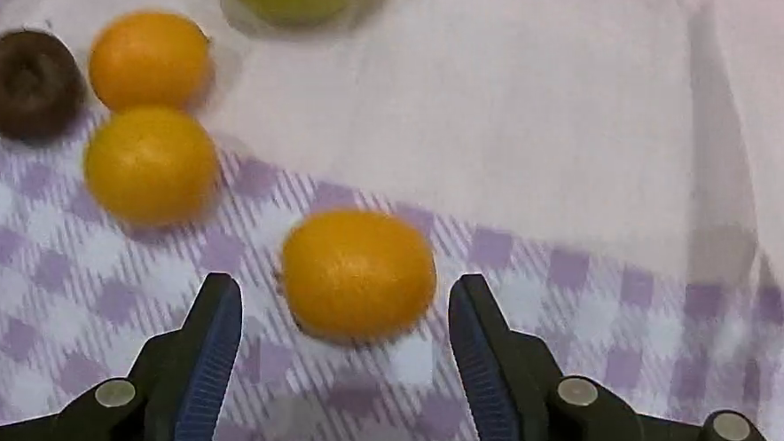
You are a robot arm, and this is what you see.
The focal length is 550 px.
Which direction, right or left in the image, do you nudge the orange located at 356,274 to move it nearer the dark fruit located at 26,85?

Left

Looking from the camera, on which side of the dark fruit located at 26,85 would you find the orange located at 356,274, left or right?

Right

